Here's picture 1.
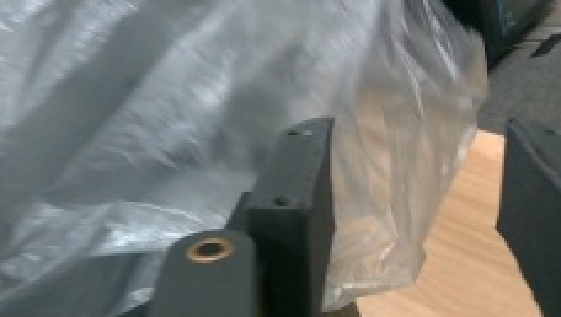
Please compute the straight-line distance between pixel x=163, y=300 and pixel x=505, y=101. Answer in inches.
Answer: 65.0
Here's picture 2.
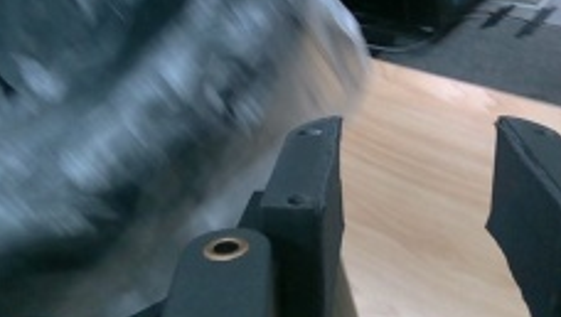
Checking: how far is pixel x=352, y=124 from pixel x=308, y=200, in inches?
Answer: 18.0
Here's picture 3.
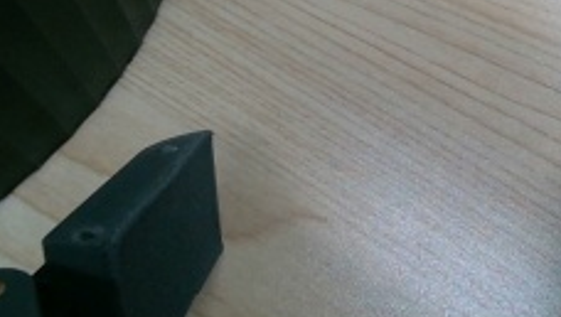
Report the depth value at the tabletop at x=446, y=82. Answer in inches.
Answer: 4.5
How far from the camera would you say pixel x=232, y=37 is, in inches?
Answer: 5.1
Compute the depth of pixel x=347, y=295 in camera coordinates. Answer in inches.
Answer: 3.9
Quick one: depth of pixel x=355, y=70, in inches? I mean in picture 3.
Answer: 4.7
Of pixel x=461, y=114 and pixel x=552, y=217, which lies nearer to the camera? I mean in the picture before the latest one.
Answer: pixel x=552, y=217
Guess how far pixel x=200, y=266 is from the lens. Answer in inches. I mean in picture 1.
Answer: 2.6
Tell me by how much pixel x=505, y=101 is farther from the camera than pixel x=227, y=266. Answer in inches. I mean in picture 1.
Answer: 58.2
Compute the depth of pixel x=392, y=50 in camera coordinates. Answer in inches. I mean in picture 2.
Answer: 70.2
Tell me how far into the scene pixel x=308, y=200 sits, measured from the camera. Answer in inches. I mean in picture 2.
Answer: 3.0
